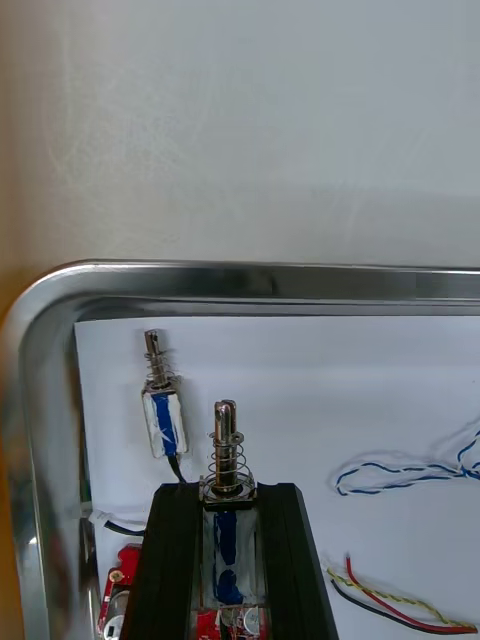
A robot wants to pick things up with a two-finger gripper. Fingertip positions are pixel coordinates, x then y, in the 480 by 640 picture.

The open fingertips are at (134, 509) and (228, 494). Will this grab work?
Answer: No

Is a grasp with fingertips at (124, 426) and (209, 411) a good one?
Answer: Yes

